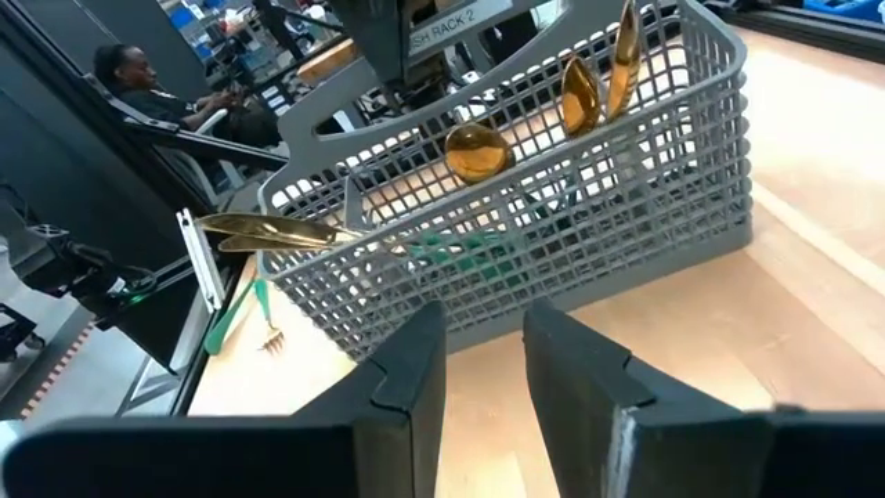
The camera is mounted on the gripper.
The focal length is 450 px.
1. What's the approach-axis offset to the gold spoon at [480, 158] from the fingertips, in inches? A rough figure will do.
Roughly 7 in ahead of the tips.
